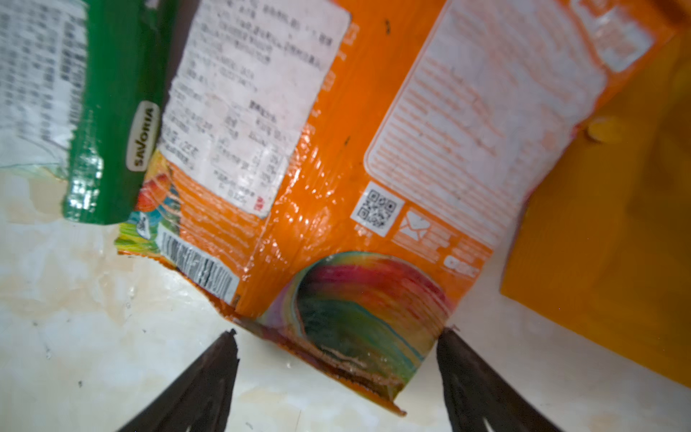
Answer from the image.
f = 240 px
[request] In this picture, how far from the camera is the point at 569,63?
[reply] Approximately 6.6 centimeters.
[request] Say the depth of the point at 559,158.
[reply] The camera is 9.3 centimeters from the point at 559,158.
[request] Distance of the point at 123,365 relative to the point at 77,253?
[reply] roughly 5.0 centimeters
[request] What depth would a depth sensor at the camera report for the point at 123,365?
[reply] Roughly 10.8 centimeters from the viewpoint.
